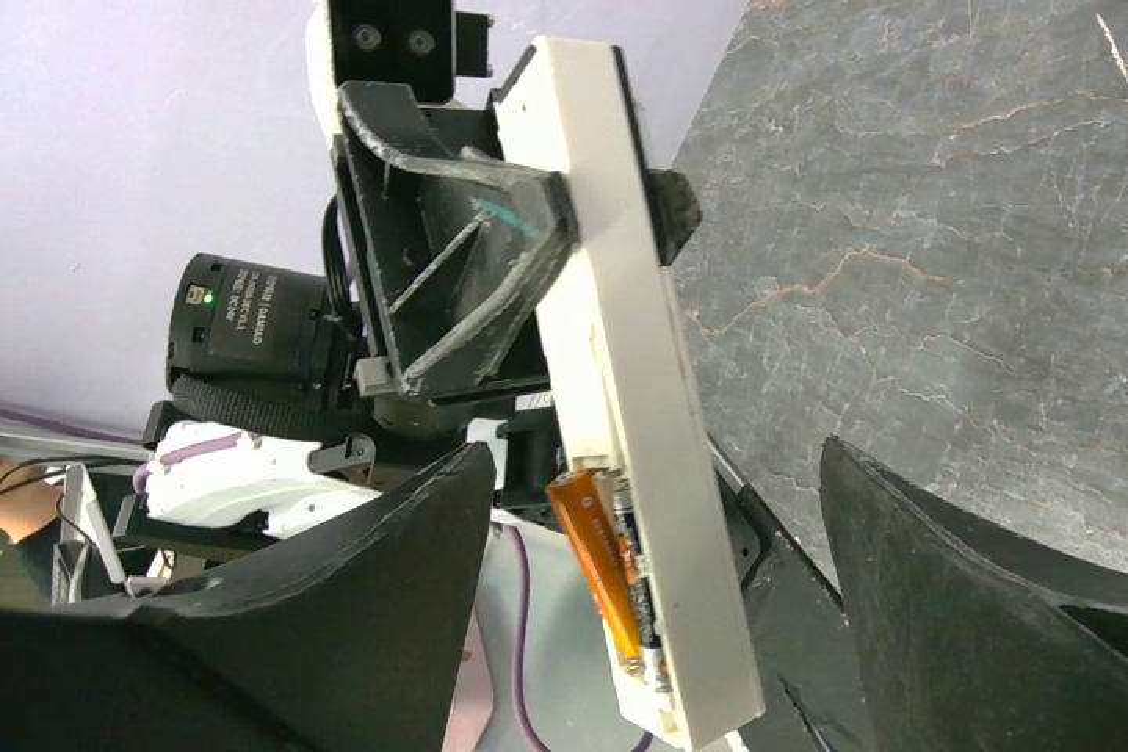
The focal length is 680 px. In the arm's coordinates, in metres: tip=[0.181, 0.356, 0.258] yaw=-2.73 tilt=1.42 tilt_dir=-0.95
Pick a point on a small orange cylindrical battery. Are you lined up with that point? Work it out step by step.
Small orange cylindrical battery: pixel (574, 492)
Where the gripper would land if lowered vertically: (654, 455)
Offset right in the picture ≈ -0.015 m
Offset up in the picture ≈ -0.008 m
Picture right, in the arm's axes = (cos(yaw), sin(yaw)) = (cos(-2.73), sin(-2.73)) = (-0.916, -0.400)
Picture up, in the arm's axes = (-sin(yaw), cos(yaw)) = (0.400, -0.916)
Move = offset right * picture right + offset up * picture up = -0.015 * (-0.916, -0.400) + (-0.008) * (0.400, -0.916) = (0.011, 0.013) m
Target = tip + move = (0.181, 0.356) + (0.011, 0.013) = (0.192, 0.369) m
Length of the move = sqrt(0.011^2 + 0.013^2) = 0.017 m
Lined up (within 0.02 m)? 0.017 < 0.02, so yes
